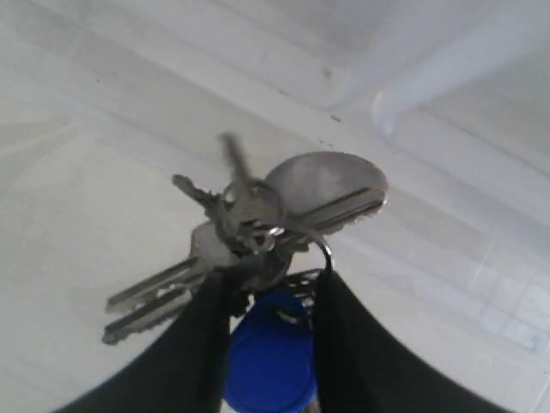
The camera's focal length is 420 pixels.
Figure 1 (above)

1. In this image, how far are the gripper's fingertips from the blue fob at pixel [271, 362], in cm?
1.9 centimetres
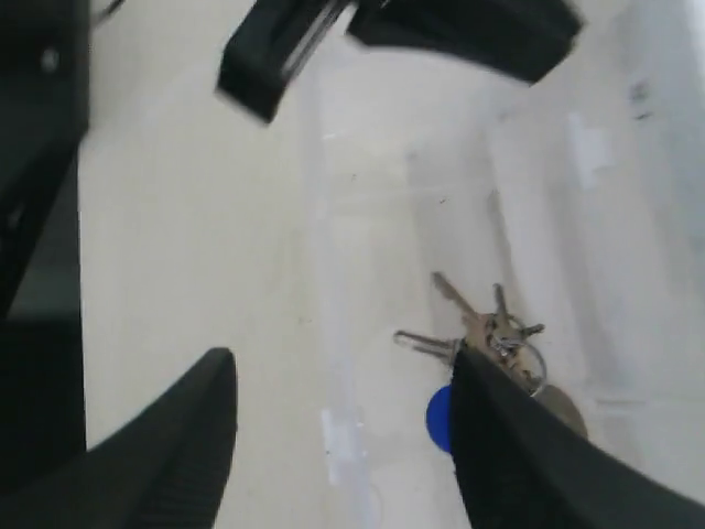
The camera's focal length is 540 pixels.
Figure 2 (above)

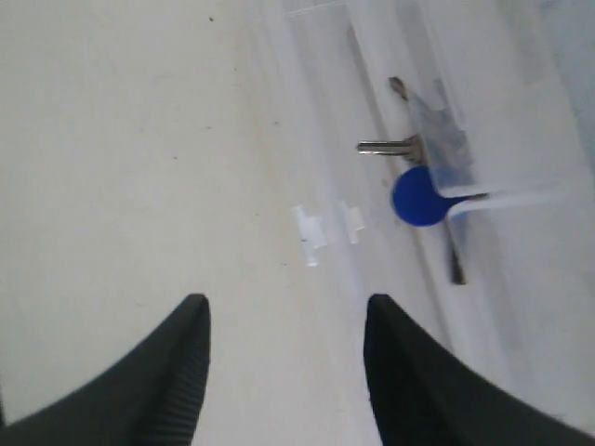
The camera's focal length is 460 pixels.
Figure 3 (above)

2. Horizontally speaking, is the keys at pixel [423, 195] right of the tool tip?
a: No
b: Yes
b: Yes
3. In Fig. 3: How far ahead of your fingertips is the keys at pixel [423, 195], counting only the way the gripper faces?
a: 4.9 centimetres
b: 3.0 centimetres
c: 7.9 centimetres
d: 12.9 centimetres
d: 12.9 centimetres
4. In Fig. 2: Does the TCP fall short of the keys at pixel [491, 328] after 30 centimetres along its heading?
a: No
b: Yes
a: No
